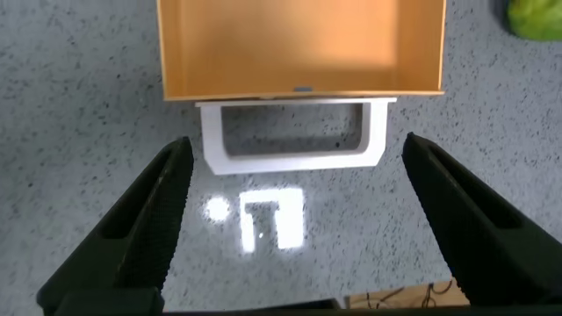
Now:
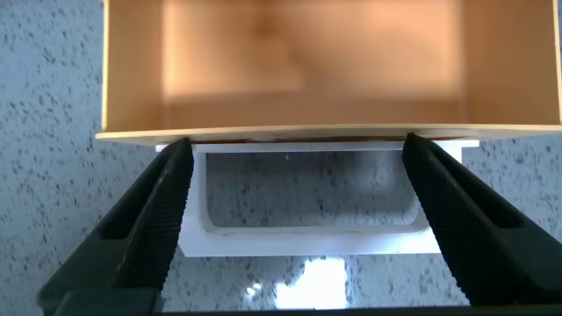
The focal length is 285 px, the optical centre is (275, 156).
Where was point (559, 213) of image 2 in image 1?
[455, 50]
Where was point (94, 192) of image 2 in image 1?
[116, 27]
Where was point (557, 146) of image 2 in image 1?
[459, 1]
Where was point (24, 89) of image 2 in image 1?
out of view
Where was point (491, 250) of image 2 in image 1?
on the gripper
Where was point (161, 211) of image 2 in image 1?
on the gripper
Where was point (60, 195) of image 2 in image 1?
[86, 29]
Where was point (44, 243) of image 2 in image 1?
[78, 69]
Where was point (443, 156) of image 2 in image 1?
on the gripper
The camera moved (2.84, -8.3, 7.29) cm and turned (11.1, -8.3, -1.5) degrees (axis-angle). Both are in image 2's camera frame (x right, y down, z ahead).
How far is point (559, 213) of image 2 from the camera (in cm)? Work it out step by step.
Same point in image 1: (455, 50)
Lens distortion: small
With the camera's turn undone = (455, 50) rotated by (-11.1, 8.3, 1.5) degrees = (509, 107)
Shift in y = 107 − 213 = -106 px
Pixels from centre = 107 − 156 = -49 px
Depth = (focal length × move down − pixels from centre × move ahead) ÷ shift = (285 × (-8.3) − (-49) × 7.29) ÷ (-106) = (-2365.5 − (-357.21)) ÷ (-106) = -2008.29 ÷ (-106) = 18.9 cm
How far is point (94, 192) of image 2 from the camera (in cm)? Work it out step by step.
Same point in image 1: (116, 27)
Lens distortion: small
With the camera's turn undone = (116, 27) rotated by (-11.1, 8.3, 1.5) degrees = (177, 92)
Shift in y = 92 − 192 = -100 px
Pixels from centre = 92 − 156 = -64 px
Depth = (focal length × move down − pixels from centre × move ahead) ÷ shift = (285 × (-8.3) − (-64) × 7.29) ÷ (-100) = (-2365.5 − (-466.56)) ÷ (-100) = -1898.94 ÷ (-100) = 19.0 cm
